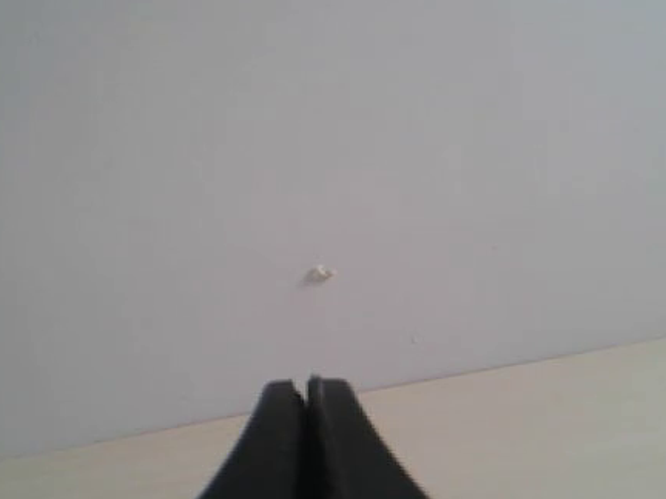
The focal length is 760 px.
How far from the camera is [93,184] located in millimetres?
700

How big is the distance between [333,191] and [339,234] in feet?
0.150

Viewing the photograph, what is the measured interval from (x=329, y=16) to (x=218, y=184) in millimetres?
188

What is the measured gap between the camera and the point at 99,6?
0.654 m

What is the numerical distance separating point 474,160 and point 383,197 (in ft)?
0.324

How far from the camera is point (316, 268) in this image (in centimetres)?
77.1

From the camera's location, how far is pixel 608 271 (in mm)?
836

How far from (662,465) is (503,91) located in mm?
363

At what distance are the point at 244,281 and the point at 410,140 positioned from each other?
216 millimetres

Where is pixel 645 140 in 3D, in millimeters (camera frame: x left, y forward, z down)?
(-319, 796, -112)

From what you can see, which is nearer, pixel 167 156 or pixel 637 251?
pixel 167 156

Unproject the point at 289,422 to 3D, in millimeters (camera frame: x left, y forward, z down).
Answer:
(6, 101, 23)

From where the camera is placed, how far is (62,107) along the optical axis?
0.674 meters

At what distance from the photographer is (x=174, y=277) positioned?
743mm

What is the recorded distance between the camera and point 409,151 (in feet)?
2.466

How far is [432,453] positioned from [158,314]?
11.60 inches

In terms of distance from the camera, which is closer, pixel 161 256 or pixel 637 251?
pixel 161 256

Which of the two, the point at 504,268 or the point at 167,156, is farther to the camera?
the point at 504,268

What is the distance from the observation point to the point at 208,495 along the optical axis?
0.084m

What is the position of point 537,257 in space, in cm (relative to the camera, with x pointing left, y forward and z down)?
(-21.5, 81.4, 0.9)

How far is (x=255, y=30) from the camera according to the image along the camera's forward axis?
0.686m
